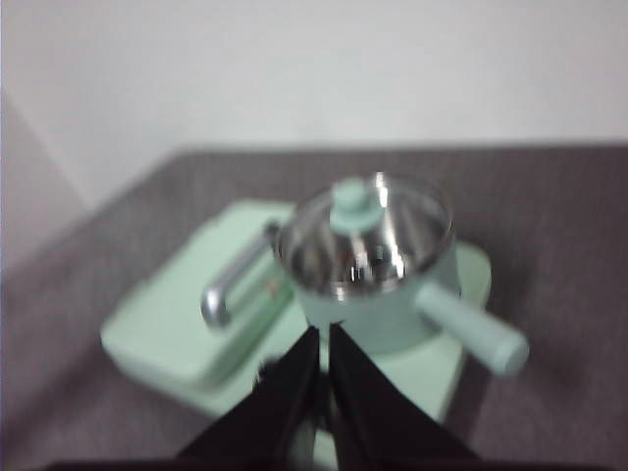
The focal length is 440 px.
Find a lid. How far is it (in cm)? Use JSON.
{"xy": [365, 235], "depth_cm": 36.8}
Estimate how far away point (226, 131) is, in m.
0.96
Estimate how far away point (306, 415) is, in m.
0.09
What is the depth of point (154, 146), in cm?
108.4
